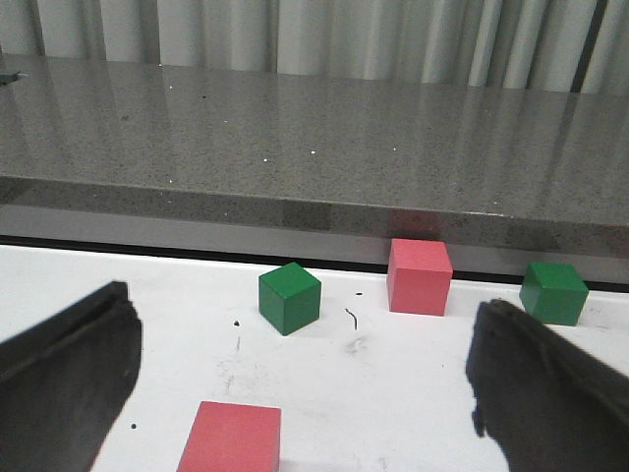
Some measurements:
**If x-coordinates increased from the right edge toward the left edge, would the red cube at (420, 267) have a higher x-coordinate than the green cube at (289, 292)?**
no

**Would you be wrong to say the red cube at (420, 267) is in neither the centre nor the right of the picture?**
yes

